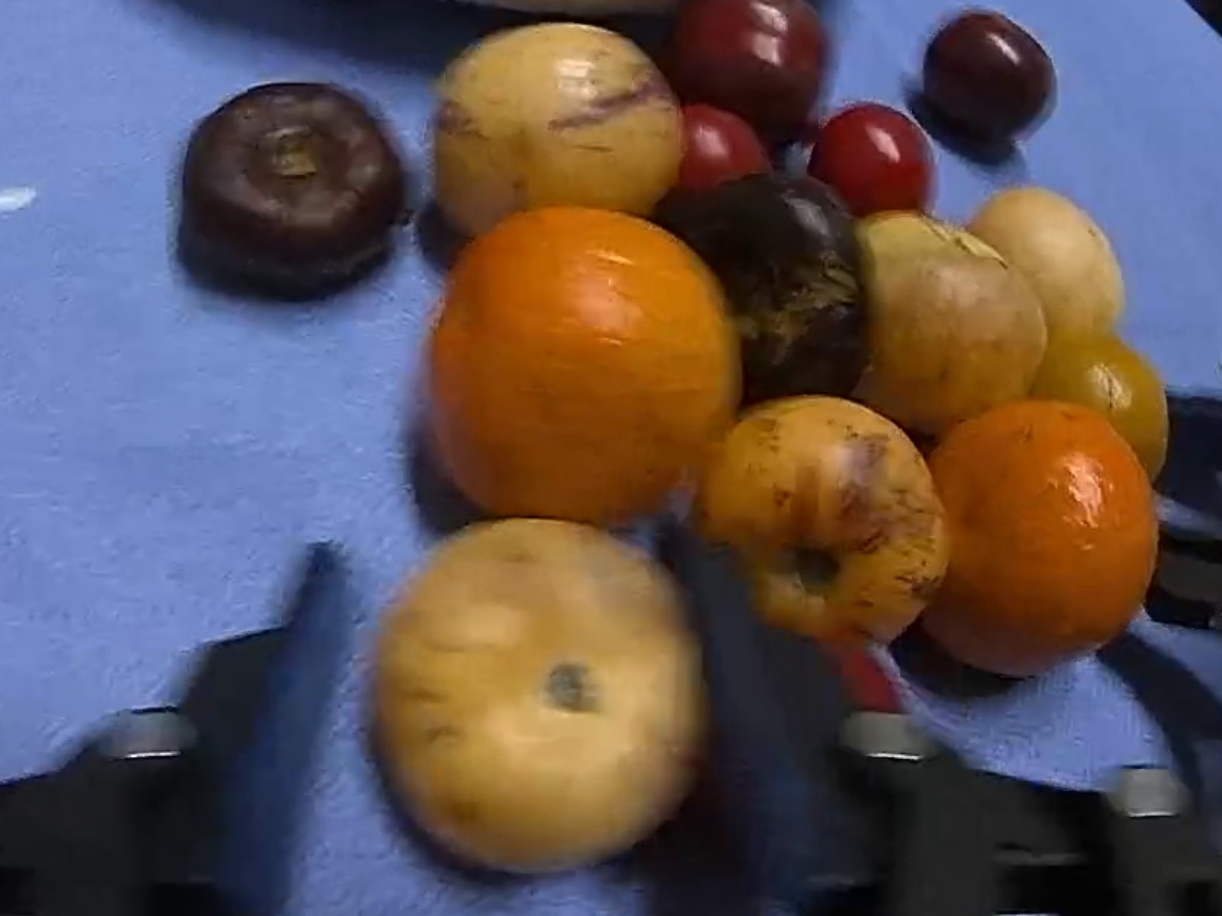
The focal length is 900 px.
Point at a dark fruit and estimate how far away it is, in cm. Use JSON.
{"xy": [293, 179], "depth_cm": 14.8}
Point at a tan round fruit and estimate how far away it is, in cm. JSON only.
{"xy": [544, 698], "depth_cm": 9.4}
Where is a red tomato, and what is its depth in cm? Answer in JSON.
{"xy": [876, 152], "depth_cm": 17.8}
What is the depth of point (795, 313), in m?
0.136
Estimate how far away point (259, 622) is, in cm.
12.2
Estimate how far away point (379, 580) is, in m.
0.130
